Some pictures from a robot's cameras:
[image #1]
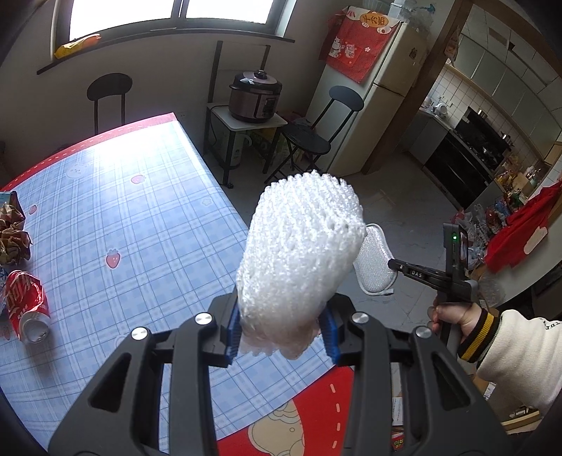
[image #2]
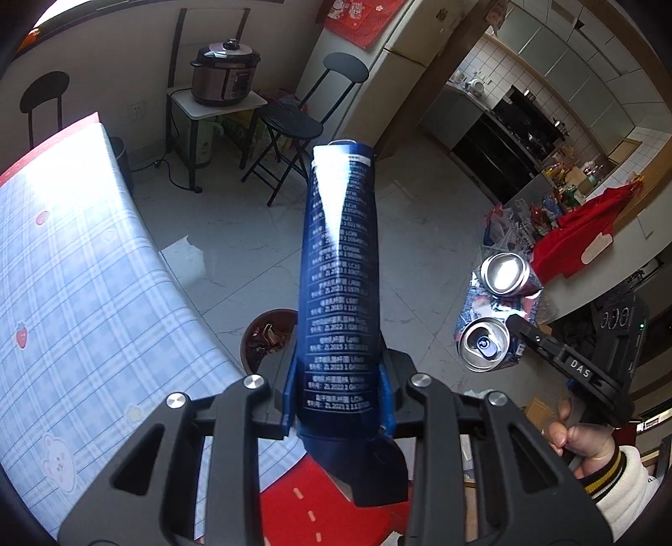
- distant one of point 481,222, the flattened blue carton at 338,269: point 481,222
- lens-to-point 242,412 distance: 6.2 centimeters
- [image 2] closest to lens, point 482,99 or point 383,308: point 383,308
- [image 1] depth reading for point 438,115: 227.0 centimeters
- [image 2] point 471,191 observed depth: 245.2 centimeters
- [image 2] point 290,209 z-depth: 129.0 centimeters
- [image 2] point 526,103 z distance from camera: 193.8 centimeters
